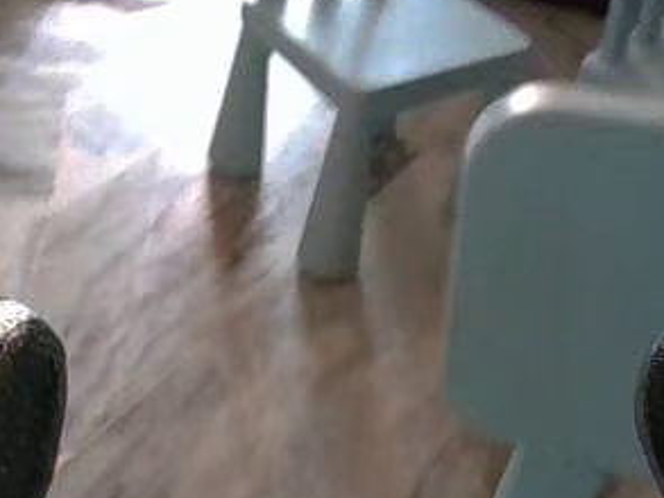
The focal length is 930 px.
<question>Does the spot at pixel (381, 71) appear deeper in the image than the spot at pixel (653, 426)? Answer yes or no.</question>
<answer>Yes.</answer>
<question>Tell me the distance from the viewpoint to the spot at pixel (524, 222).</question>
<answer>16.0 inches.</answer>
<question>the spot at pixel (279, 304) vs the spot at pixel (125, 449), which is further away</question>
<answer>The spot at pixel (279, 304).</answer>
<question>Find the distance between the spot at pixel (329, 263) and the camera.</question>
<answer>46.8 inches.</answer>
<question>Give me the depth of the spot at pixel (565, 168).</question>
<answer>15.4 inches.</answer>
